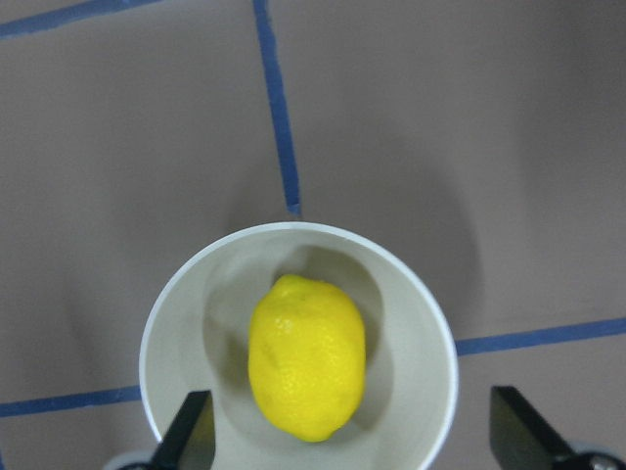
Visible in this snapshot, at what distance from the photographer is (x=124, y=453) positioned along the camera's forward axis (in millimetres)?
301

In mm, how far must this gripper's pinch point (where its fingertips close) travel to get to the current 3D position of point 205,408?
51

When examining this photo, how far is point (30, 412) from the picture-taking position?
0.303m

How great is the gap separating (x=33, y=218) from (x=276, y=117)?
166 millimetres

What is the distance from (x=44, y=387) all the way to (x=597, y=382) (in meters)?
0.348

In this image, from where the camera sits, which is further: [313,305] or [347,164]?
[347,164]

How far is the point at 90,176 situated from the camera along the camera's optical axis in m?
0.277

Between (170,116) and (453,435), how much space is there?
258mm

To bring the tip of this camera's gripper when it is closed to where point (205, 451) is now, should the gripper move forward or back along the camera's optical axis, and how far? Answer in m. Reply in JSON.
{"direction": "back", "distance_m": 0.023}

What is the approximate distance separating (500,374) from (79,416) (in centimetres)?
27.1

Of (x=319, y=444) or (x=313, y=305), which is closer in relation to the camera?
(x=313, y=305)

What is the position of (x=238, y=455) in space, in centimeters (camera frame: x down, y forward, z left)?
(12.2, 25.3, 4.2)

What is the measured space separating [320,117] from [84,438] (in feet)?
0.853

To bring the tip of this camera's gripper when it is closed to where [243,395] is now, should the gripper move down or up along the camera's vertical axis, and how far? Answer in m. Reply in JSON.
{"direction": "down", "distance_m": 0.036}

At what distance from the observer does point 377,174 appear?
0.260 meters

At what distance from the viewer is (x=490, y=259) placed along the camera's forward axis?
26.1cm

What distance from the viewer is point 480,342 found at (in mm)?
269

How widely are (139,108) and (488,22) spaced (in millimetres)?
202

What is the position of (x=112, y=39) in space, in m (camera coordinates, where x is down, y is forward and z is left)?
(-0.114, 0.262, 0.117)

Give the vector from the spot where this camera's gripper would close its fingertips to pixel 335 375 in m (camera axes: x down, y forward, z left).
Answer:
(0.011, 0.063, 0.002)

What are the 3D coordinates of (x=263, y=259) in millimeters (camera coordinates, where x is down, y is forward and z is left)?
(14, 269, 30)

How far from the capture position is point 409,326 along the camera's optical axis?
243 millimetres

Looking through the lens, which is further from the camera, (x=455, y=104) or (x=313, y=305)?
(x=455, y=104)

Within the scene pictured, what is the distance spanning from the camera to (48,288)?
0.290m

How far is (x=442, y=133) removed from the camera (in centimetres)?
25.3
